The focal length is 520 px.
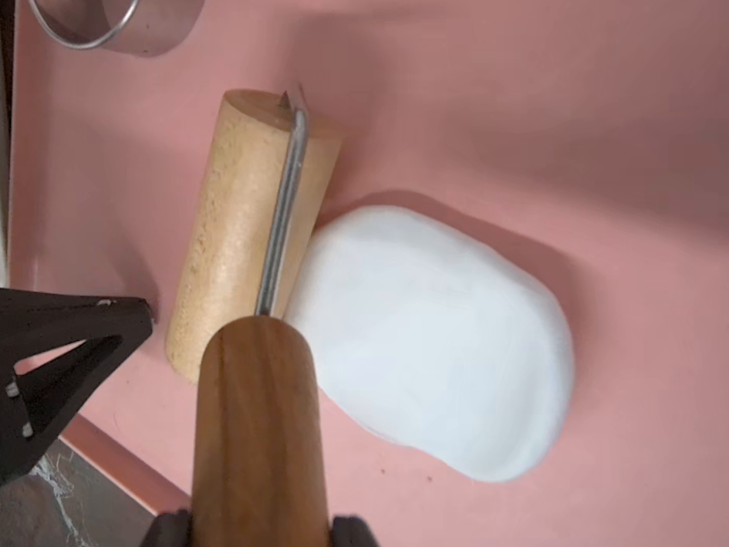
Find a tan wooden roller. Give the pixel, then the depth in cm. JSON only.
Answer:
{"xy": [237, 221], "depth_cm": 15.5}

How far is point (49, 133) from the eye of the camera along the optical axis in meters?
0.234

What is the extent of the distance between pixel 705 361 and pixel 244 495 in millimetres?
132

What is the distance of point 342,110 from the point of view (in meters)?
0.179

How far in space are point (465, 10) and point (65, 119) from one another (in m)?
0.189

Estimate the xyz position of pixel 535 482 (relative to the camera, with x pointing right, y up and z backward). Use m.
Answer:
(0.051, -0.060, -0.183)

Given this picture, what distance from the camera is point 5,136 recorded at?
0.243 meters

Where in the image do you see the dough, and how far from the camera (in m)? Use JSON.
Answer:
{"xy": [440, 342], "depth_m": 0.179}

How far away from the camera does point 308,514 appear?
0.264 feet

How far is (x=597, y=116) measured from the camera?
15.4cm

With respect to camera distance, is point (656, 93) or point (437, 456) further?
point (437, 456)

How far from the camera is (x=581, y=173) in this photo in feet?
0.521

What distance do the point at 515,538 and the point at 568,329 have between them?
69mm

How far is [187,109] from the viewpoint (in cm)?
20.1

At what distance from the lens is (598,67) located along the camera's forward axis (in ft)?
0.498

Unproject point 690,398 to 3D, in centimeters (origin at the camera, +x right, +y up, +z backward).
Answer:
(8.3, -3.0, -16.2)

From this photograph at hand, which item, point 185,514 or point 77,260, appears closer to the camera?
point 185,514

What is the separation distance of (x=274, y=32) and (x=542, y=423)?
149 millimetres
